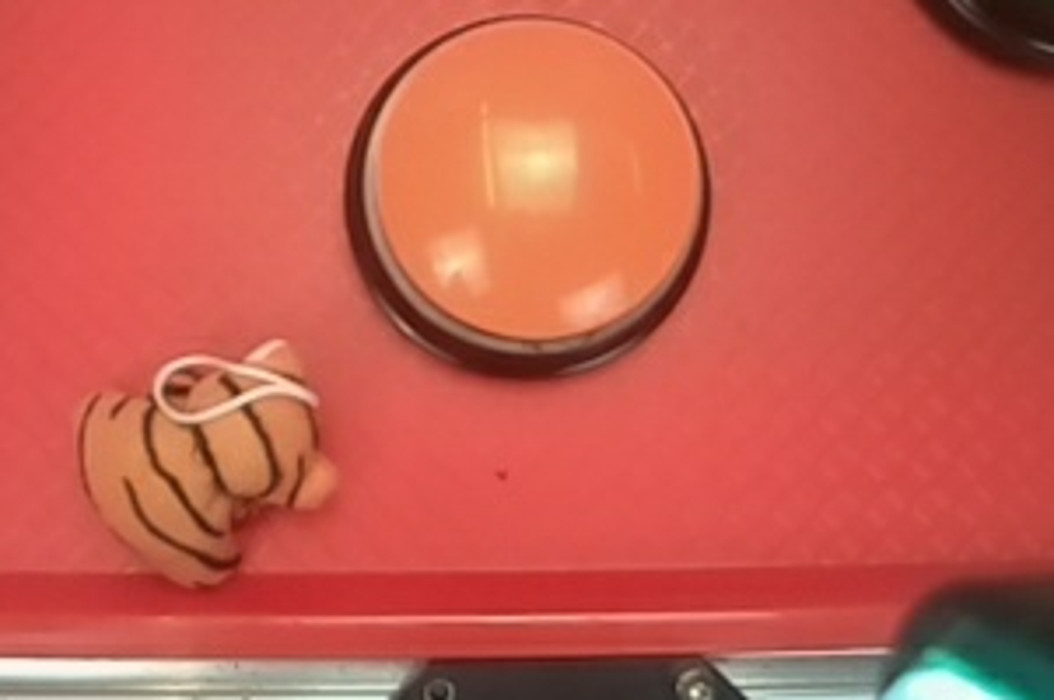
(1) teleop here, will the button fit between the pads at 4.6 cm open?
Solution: no
